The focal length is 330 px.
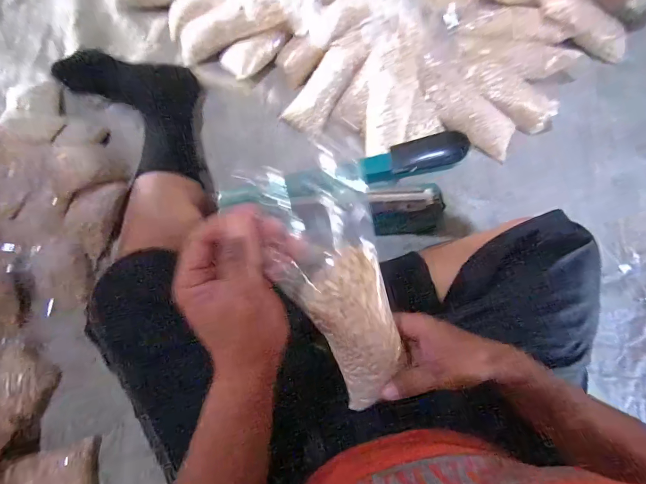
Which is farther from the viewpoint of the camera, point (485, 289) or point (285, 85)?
point (285, 85)

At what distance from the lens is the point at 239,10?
2.066ft

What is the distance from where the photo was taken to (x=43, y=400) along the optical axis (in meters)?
0.517

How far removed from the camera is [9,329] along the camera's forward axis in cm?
53.3

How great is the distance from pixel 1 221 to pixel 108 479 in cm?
44.0

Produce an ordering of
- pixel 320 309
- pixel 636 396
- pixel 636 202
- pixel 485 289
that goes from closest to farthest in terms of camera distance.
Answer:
1. pixel 320 309
2. pixel 485 289
3. pixel 636 396
4. pixel 636 202

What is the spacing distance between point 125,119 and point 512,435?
74.5 cm

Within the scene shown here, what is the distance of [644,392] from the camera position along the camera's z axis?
567mm

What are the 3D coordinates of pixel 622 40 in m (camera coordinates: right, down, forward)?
(0.641, -0.432, 0.711)

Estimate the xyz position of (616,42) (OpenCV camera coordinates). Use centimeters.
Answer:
(63.2, -43.1, 71.5)

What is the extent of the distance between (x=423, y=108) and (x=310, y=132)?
22.0 centimetres

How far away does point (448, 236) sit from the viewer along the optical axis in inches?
24.26

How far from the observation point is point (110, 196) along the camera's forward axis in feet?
1.943

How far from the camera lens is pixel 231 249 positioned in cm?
24.8

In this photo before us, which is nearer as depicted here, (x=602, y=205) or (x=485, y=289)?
(x=485, y=289)

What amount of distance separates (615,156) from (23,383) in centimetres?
114.2

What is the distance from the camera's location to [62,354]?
1.796ft

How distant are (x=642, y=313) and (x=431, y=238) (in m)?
0.397

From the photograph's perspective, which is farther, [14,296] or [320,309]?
[14,296]

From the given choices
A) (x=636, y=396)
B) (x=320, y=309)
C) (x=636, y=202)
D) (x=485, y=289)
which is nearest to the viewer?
(x=320, y=309)

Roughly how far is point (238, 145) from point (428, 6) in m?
0.473

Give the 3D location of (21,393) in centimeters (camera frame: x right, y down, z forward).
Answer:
(-46.0, 23.1, 50.6)

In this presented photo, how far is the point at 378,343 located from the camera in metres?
0.319
